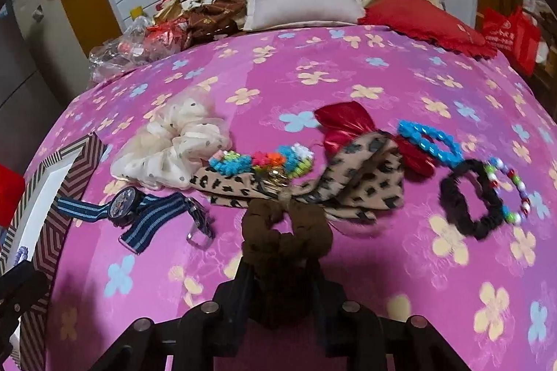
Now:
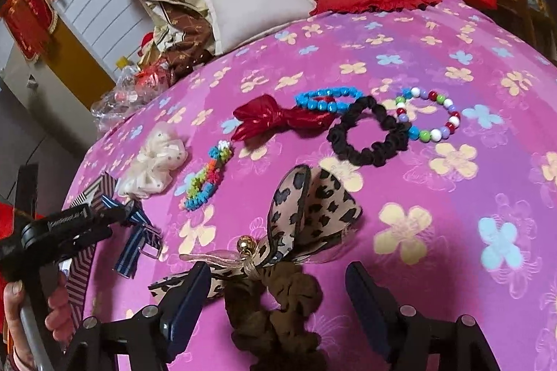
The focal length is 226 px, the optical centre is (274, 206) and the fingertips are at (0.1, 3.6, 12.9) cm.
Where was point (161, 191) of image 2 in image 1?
[185, 187]
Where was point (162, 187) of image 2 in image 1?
[187, 182]
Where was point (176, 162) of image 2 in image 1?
[213, 150]
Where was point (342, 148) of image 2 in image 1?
[459, 214]
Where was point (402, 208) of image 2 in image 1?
[493, 288]
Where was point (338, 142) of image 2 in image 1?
[457, 205]
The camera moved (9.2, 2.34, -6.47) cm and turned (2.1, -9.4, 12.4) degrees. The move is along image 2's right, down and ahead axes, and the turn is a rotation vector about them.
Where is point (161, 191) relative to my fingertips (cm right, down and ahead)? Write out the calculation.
Same point in image 1: (185, 187)
Lens distortion: too large to triangulate
Depth by eye: about 24.8 cm
Right of the camera: about -13.7 cm
Down from the camera: about -1.9 cm
From the fingertips = (right, down, depth) - fingertips = (-13.7, -1.9, 24.8) - (0.1, 3.6, 12.9) = (-13.8, -5.5, 11.9) cm
Between the fingers? no
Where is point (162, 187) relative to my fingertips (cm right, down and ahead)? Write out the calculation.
Same point in image 1: (187, 182)
Lens distortion: too large to triangulate
Depth by eye: about 24.4 cm
Right of the camera: about -13.4 cm
Down from the camera: about -2.3 cm
From the fingertips = (right, down, depth) - fingertips = (-13.4, -2.3, 24.4) - (0.1, 3.6, 12.9) = (-13.5, -5.9, 11.5) cm
Between the fingers? no
